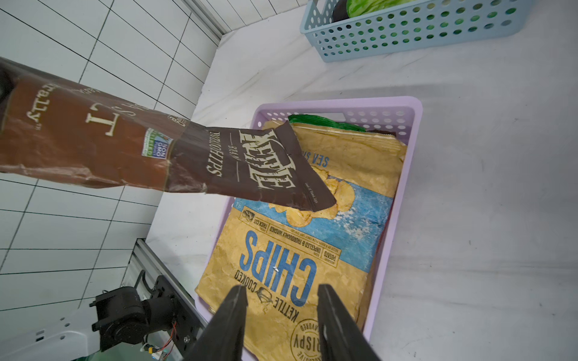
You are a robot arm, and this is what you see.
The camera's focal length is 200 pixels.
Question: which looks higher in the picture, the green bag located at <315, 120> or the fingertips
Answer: In the picture, the green bag located at <315, 120> appears higher than the fingertips.

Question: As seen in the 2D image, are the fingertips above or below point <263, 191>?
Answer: In the 2D image, the fingertips are below point <263, 191>.

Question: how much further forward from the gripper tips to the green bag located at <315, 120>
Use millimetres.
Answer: Looks like 250 millimetres.

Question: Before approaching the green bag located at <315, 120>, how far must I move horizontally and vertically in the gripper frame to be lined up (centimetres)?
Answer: Move the gripper 5.0 centimetres right and 2.8 centimetres up.

